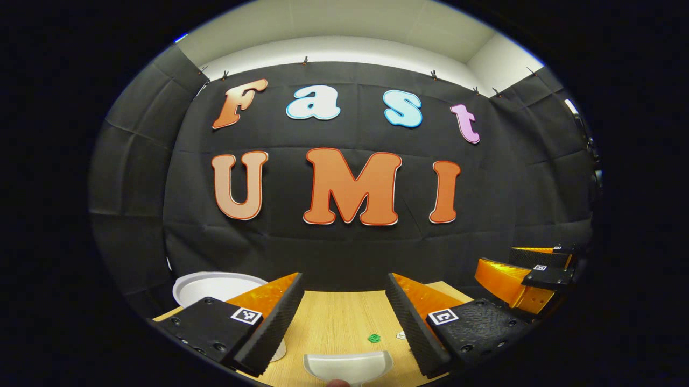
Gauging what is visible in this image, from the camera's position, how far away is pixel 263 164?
1.837 feet

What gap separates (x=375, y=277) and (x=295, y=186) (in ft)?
1.64

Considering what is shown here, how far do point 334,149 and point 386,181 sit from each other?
0.710 ft

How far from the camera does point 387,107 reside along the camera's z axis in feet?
1.89

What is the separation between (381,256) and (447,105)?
830 mm

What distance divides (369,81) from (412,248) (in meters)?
0.80

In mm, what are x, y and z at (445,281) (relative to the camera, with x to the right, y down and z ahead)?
(494, 469, 629)

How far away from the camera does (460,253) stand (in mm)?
623

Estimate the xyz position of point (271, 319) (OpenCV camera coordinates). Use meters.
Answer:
(-0.038, 0.074, 0.063)

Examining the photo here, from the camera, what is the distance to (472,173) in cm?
61.2

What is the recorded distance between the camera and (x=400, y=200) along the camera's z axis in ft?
1.95

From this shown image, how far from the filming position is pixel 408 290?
4.03 inches

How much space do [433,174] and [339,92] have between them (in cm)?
52.0

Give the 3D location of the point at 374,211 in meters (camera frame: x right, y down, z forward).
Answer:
(0.109, 0.058, 0.589)

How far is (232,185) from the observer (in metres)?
0.56

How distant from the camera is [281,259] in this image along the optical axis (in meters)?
0.59

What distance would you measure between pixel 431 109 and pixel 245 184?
0.84 m

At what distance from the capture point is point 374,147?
1.902ft
